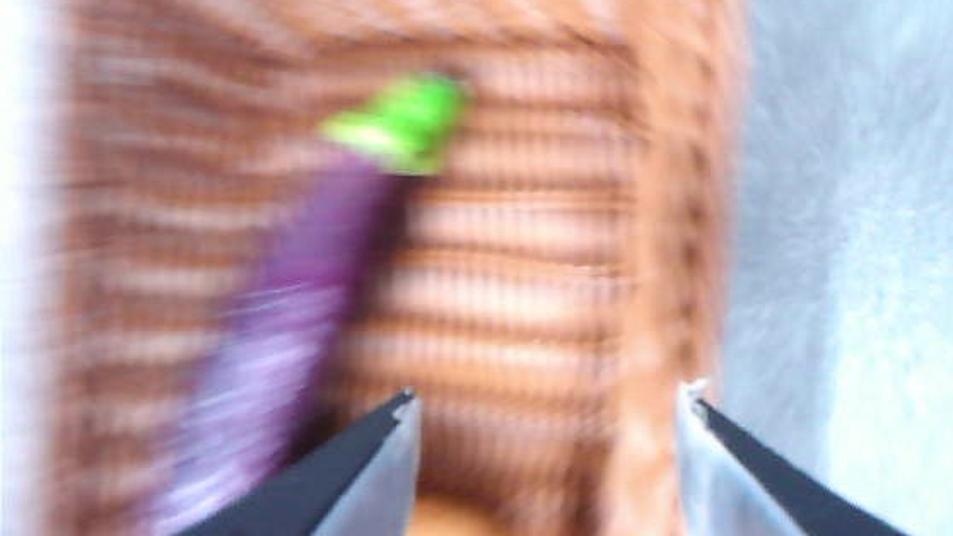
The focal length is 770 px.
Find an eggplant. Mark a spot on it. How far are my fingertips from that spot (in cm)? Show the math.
Where the fingertips would meet: at (559, 408), depth ≈ 13.4 cm
Eggplant: at (282, 333), depth ≈ 21.0 cm
Ahead = object depth − fingertip depth = 21.0 − 13.4 = 7.6 cm
Right of the fingertips ≈ -7.5 cm
Down from the fingertips ≈ -0.6 cm
Total distance = √(ahead² + right² + down²) = √(7.6² + (-7.5)² + (-0.6)²) = 10.7 cm
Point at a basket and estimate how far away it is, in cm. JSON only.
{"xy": [514, 195], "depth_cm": 23.8}
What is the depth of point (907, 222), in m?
0.205
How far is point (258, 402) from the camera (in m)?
0.211
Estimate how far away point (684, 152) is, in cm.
17.1
